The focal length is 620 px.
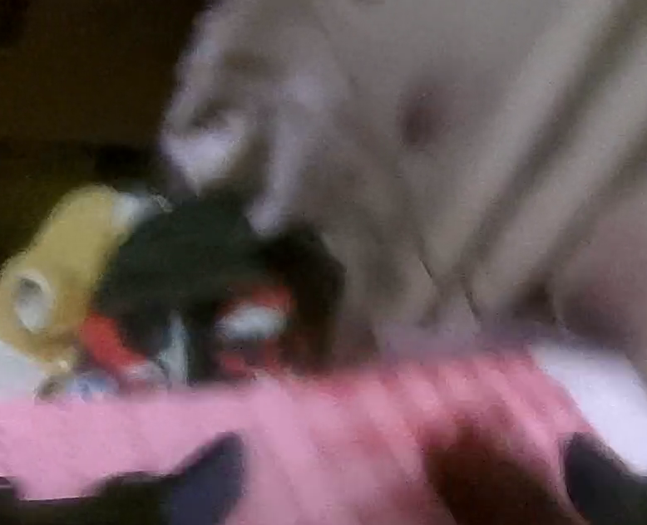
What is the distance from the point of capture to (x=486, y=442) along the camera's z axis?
9.22 inches

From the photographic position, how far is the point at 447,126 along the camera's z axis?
42.6cm

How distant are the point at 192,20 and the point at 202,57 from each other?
0.04 m

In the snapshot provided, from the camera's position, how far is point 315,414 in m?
0.20

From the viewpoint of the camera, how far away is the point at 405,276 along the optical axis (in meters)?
0.46

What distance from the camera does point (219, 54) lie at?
619 millimetres

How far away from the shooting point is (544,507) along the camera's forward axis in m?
0.22

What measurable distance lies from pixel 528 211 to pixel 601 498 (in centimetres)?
29.3

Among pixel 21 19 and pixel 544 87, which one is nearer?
pixel 544 87

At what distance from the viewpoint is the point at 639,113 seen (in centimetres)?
30.6

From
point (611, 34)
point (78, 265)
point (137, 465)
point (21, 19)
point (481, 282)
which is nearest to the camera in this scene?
point (137, 465)

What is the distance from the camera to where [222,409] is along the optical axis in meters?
0.18

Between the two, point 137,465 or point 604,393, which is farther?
point 604,393

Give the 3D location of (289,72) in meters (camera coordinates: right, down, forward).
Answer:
(-0.038, -0.193, 0.606)

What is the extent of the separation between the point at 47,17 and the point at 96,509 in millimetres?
587

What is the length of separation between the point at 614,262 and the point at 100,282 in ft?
1.58

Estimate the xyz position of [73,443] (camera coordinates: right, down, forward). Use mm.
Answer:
(-69, 47, 151)

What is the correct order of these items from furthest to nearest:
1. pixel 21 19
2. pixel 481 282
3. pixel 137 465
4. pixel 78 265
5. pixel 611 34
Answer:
pixel 78 265, pixel 21 19, pixel 481 282, pixel 611 34, pixel 137 465

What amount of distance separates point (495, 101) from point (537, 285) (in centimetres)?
12.5

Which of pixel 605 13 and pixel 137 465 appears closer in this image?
pixel 137 465

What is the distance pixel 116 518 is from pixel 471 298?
344 mm

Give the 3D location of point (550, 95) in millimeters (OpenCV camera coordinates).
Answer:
(135, -103, 345)

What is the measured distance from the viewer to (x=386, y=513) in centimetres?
18.4
